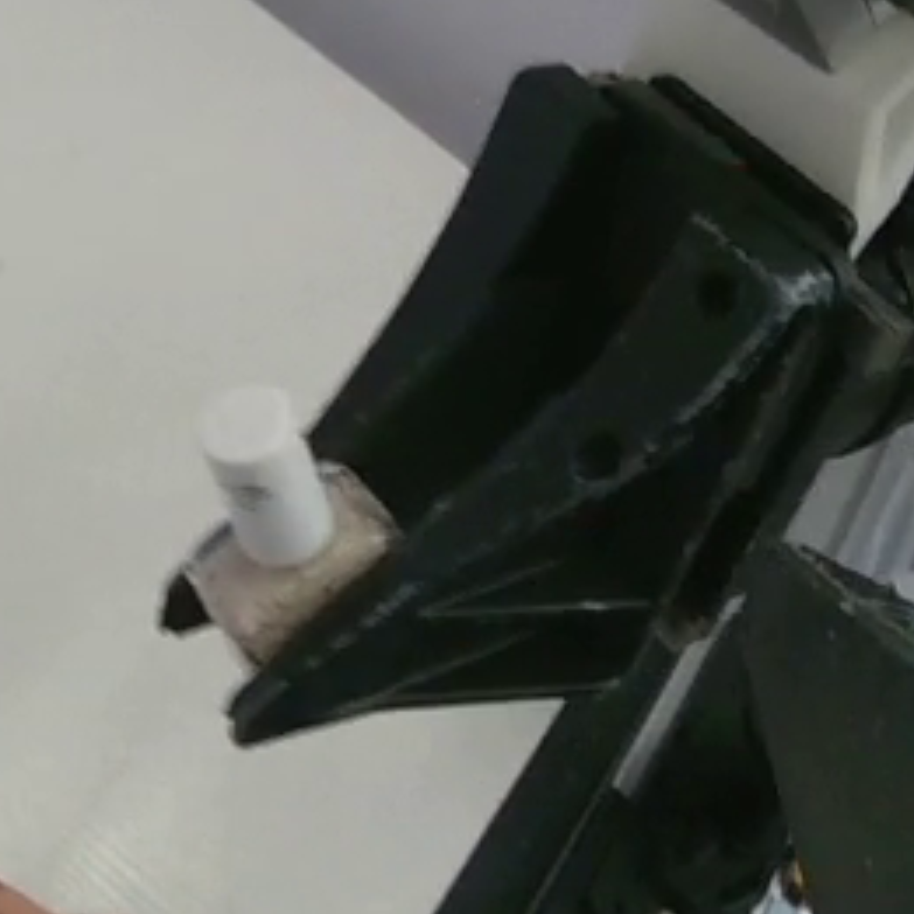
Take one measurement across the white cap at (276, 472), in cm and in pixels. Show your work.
Real size ≈ 1.5 cm
Edge pixels: (225, 492), (314, 459)
Size in pixels = √((314 − 225)² + (492 − 459)²) = 95 px
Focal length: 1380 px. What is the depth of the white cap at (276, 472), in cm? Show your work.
Distance from the camera = focal length × real size ÷ size in pixels = 1380 × 1.5 ÷ 95 = 21.8 cm
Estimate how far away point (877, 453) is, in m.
0.838
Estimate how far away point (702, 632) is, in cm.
27.1
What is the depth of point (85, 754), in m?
0.559
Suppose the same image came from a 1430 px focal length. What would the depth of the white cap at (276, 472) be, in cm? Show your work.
Distance from the camera = focal length × real size ÷ size in pixels = 1430 × 1.5 ÷ 95 = 22.6 cm
